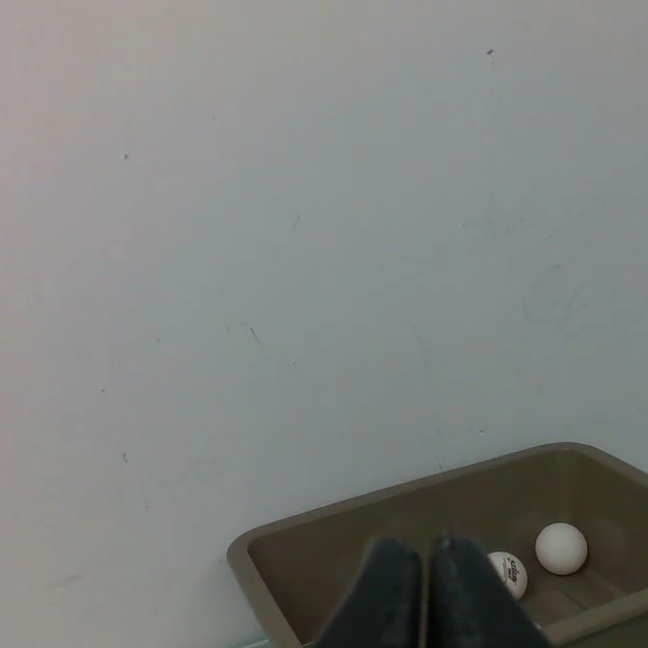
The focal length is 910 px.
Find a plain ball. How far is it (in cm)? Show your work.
Position in the image: (560, 541)
Opposite edges: (535, 548), (587, 548)
Size in pixels = 587 - 535 = 52 px
Actual size: about 4.0 cm
Distance from the camera = focal length * actual size / size in pixels = 910 * 4.0 / 52 = 70.0 cm
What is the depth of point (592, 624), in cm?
52.0
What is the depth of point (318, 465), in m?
0.69
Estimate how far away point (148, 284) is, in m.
0.60
